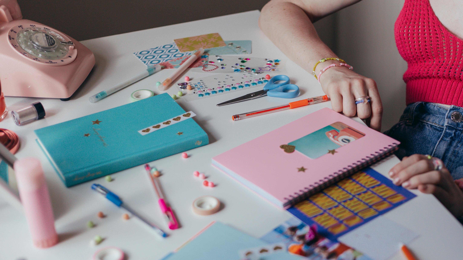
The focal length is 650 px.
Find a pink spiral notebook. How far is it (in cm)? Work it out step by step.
Location: (305, 157)
Edge pixels: (214, 165), (397, 141)
Span in the image = √((397 - 214)² + (165 - 141)²) = 185 px
True span ≈ 22.7 cm
Depth = focal length × true span / span in the image = 650 × 22.7 / 185 = 79.8 cm
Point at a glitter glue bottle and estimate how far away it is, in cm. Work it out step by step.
Location: (36, 201)
Edge pixels: (25, 157), (46, 247)
Span in the image = √((46 - 25)² + (247 - 157)²) = 92 px
True span ≈ 9.4 cm
Depth = focal length × true span / span in the image = 650 × 9.4 / 92 = 66.4 cm
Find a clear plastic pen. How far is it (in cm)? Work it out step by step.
Location: (282, 107)
Edge pixels: (232, 117), (326, 97)
Span in the image = √((326 - 232)² + (117 - 97)²) = 96 px
True span ≈ 13.6 cm
Depth = focal length × true span / span in the image = 650 × 13.6 / 96 = 92.1 cm
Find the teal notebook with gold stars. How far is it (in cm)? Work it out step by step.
Location: (119, 138)
Edge pixels: (45, 154), (195, 122)
Span in the image = √((195 - 45)² + (154 - 122)²) = 153 px
True span ≈ 19.5 cm
Depth = focal length × true span / span in the image = 650 × 19.5 / 153 = 82.8 cm
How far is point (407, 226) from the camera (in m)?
0.71
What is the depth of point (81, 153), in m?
0.80
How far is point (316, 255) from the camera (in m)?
0.67
